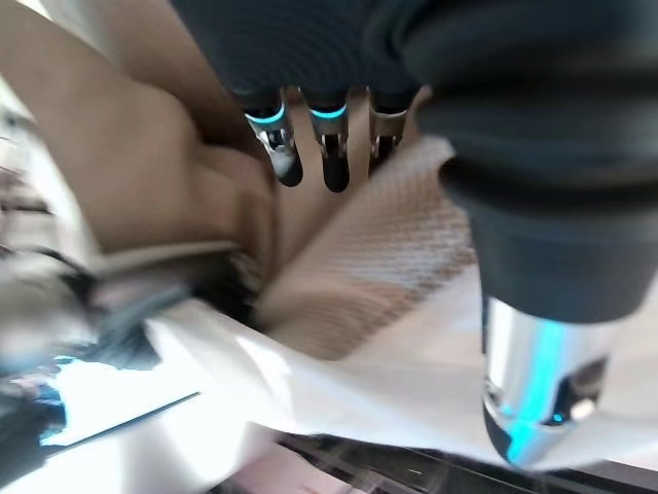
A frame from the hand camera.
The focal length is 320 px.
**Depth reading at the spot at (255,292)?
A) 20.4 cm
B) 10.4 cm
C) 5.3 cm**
A

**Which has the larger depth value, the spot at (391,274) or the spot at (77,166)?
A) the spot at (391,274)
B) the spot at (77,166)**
B

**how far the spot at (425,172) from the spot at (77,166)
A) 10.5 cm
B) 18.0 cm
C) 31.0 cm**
B

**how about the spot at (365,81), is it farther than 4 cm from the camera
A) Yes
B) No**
A

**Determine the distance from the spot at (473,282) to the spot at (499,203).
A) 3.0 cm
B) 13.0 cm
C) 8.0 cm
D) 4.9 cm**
C

